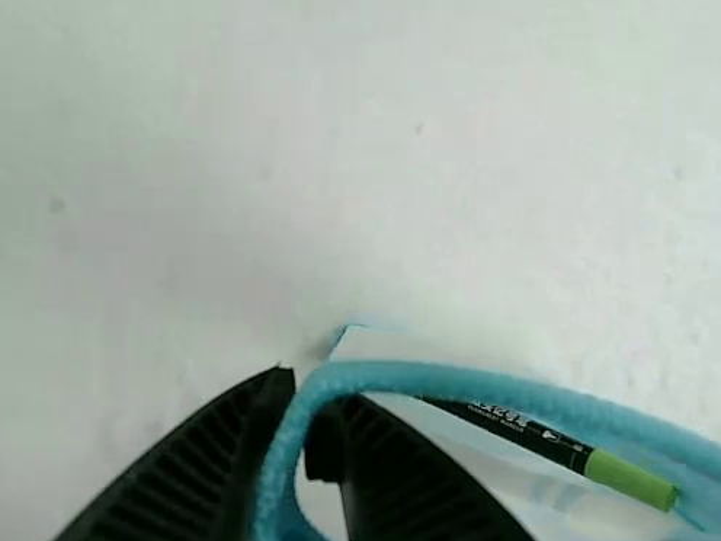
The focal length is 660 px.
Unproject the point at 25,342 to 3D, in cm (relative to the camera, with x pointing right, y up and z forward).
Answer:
(-13.5, -2.9, 26.0)

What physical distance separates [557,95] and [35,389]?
0.25 m

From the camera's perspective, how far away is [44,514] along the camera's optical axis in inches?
10.22

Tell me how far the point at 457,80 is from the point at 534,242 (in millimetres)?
76

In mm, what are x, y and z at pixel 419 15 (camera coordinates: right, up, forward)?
(25, 107, 285)

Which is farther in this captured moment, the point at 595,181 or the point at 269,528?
the point at 595,181

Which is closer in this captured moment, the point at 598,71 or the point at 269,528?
the point at 269,528

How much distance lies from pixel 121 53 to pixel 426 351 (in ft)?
0.58

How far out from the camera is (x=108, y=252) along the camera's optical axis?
0.27 meters

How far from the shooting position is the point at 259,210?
0.901ft

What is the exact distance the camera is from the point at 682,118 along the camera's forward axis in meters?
0.30

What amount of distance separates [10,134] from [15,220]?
0.113 ft

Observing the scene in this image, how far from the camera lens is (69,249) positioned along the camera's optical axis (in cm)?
26.4

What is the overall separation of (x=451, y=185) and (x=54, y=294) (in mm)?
171

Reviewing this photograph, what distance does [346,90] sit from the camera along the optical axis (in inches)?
11.05

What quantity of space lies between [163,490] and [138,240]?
18.9 cm

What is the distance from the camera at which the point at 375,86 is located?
0.927 feet

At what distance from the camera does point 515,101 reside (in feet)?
0.95

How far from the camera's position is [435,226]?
0.28 metres

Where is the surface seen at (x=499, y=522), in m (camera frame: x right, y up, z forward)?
(0.019, -0.034, 0.090)

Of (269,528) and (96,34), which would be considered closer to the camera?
(269,528)
